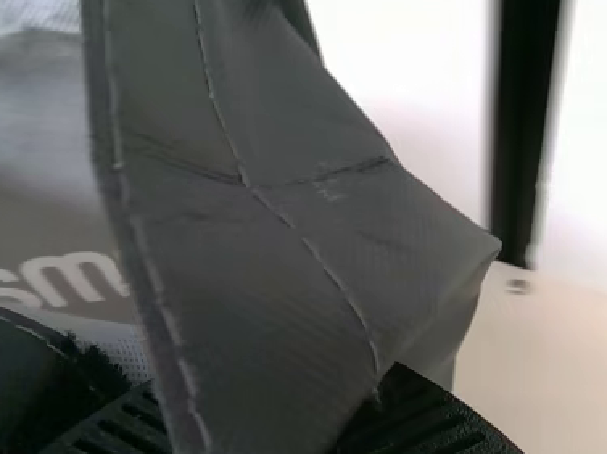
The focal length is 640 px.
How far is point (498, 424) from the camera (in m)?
0.430
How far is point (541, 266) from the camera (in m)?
0.491
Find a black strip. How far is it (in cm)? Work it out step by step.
Location: (524, 124)
Endpoints: (497, 91), (548, 97)
Apparent size = sqrt((548 - 497)^2 + (97 - 91)^2) = 51 px
Actual size ≈ 3.1 cm
Depth = focal length * actual size / apparent size = 640 * 3.1 / 51 = 38.9 cm
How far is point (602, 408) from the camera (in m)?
0.425
